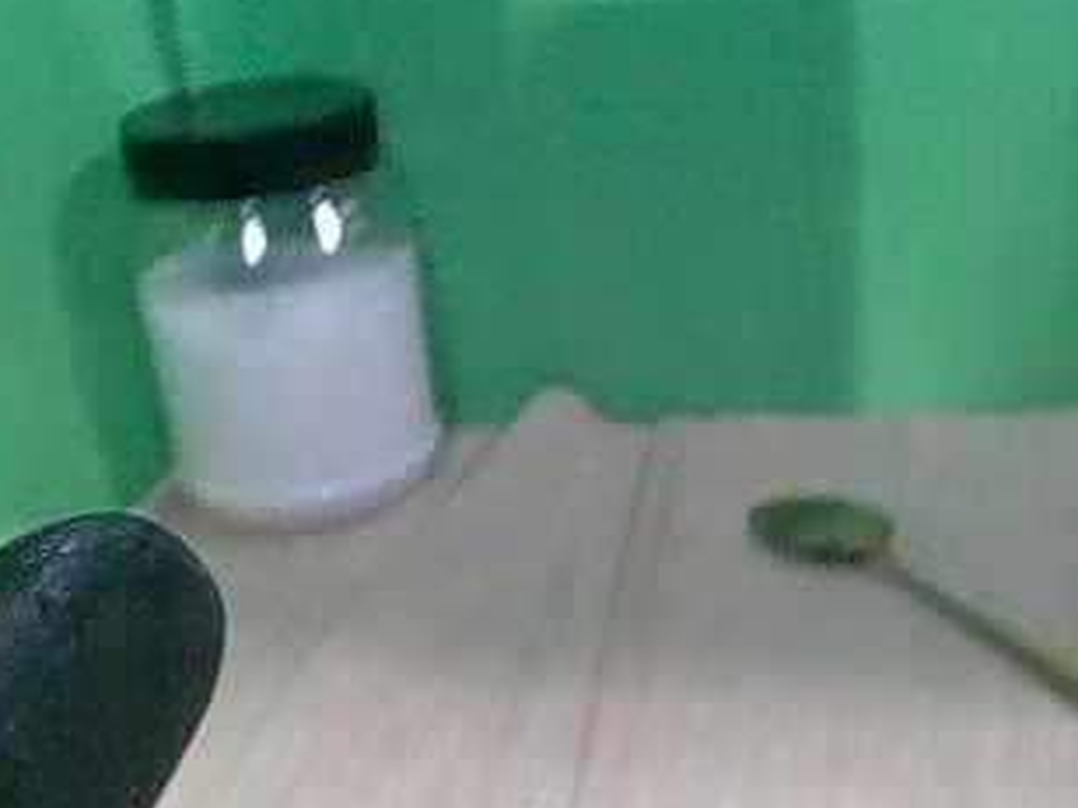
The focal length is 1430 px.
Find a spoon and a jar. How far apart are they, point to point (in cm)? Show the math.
Spoon: pixel (810, 529), depth ≈ 50.7 cm
Jar: pixel (281, 320), depth ≈ 51.6 cm
Gap in the image plane ≈ 20.3 cm
Depth gap = 51.6 - 50.7 = 0.9 cm
Total distance = sqrt(gap in the image plane^2 + depth gap^2) = sqrt(20.3^2 + 0.9^2) = 20.3 cm
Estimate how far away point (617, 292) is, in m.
0.586
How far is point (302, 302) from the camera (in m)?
0.516
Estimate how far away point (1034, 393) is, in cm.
56.9
